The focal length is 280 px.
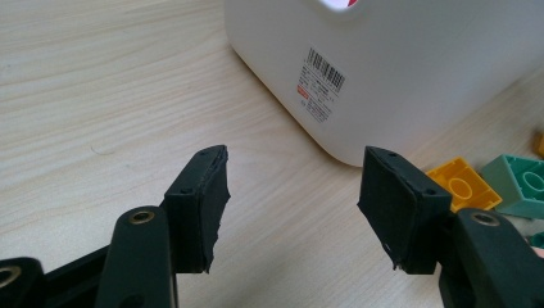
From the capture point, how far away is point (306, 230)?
0.151 metres

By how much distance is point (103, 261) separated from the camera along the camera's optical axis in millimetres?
63

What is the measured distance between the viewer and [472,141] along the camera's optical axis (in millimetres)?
206

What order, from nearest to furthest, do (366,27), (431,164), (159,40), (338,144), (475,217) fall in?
1. (475,217)
2. (366,27)
3. (338,144)
4. (431,164)
5. (159,40)

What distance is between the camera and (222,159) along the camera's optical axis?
0.303 ft

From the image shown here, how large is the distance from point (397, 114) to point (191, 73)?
0.147m

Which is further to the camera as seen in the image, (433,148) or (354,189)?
(433,148)

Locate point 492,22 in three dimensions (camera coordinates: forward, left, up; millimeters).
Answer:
(93, -74, 44)

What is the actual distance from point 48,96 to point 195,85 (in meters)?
0.092

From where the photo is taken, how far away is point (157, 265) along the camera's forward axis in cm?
5.3

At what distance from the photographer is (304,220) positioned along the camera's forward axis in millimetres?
154

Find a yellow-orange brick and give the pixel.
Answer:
(459, 186)

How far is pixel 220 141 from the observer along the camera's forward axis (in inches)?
6.89

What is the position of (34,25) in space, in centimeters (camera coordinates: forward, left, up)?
(21.2, 18.2, 9.9)

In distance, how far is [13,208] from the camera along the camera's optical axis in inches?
5.36

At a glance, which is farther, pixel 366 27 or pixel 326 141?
pixel 326 141

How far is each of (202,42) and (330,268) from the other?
19.3 centimetres

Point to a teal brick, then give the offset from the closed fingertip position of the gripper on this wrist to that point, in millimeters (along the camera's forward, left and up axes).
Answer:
[522,184], offset (50, -139, -10)

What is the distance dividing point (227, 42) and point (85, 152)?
0.136 meters
